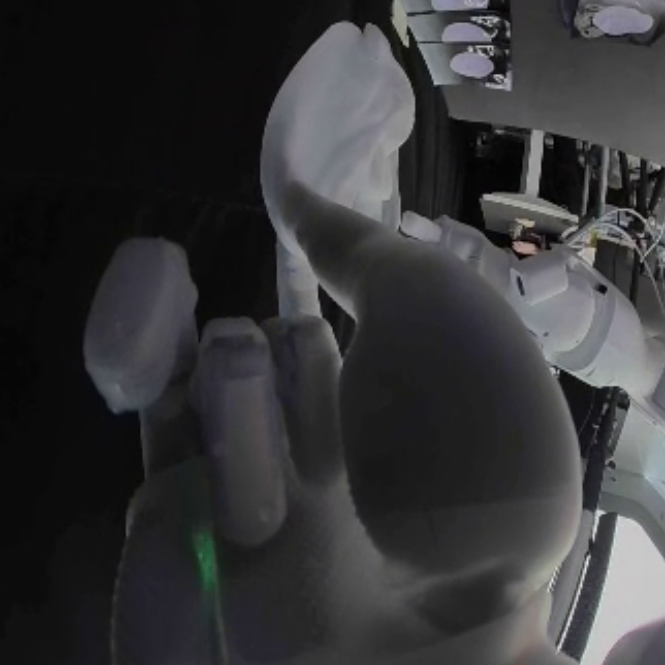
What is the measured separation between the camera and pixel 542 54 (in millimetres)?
267

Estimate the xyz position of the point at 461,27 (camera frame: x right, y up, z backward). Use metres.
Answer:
(0.189, 0.362, -0.282)

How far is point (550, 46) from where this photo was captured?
0.800 feet

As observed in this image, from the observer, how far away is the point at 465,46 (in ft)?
1.034

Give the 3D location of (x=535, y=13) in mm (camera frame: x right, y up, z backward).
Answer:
(271, 338, -204)

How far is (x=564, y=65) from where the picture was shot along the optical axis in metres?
0.261

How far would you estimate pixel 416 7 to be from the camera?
270 mm

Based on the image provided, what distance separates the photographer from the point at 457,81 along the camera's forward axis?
0.410 metres

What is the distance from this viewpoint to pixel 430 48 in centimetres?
34.3

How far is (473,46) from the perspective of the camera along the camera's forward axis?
30.9 cm

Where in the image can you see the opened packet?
(620, 15)
